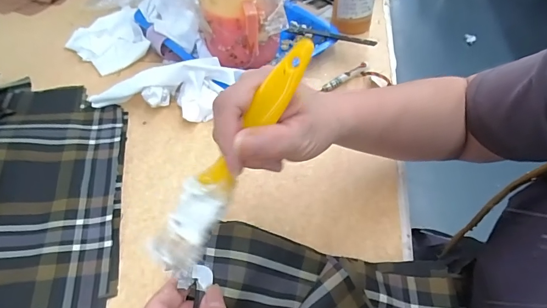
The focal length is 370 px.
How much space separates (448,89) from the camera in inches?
13.90

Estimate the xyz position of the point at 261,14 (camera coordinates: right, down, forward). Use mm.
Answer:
(-16, -178, 469)

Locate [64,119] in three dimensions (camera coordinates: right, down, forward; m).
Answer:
(-0.261, -0.044, 0.460)

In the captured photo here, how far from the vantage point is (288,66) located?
21.6cm

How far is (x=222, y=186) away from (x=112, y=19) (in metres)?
0.469

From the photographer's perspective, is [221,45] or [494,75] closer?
[494,75]

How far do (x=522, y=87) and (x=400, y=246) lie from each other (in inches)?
6.88

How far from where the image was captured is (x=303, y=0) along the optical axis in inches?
26.56

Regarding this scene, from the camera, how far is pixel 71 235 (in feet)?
1.191

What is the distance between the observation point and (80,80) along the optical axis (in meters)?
0.520

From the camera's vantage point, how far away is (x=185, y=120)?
1.543 feet

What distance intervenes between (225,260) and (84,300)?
15.0cm

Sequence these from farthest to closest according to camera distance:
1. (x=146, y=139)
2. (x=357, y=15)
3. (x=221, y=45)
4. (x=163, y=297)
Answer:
(x=357, y=15), (x=221, y=45), (x=146, y=139), (x=163, y=297)

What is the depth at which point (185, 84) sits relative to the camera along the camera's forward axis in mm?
477

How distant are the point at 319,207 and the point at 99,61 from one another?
38.9 cm

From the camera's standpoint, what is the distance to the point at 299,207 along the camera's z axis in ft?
1.265

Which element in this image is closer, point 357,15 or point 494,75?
point 494,75

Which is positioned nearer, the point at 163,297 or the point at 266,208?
the point at 163,297

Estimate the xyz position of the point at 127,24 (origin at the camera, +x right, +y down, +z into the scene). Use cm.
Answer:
(-23.3, -20.6, 58.7)

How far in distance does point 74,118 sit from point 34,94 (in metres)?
0.093

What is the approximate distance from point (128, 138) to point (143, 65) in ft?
0.477

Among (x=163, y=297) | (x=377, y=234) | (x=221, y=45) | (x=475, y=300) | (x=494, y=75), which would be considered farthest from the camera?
(x=221, y=45)

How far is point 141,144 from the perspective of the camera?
0.451 m
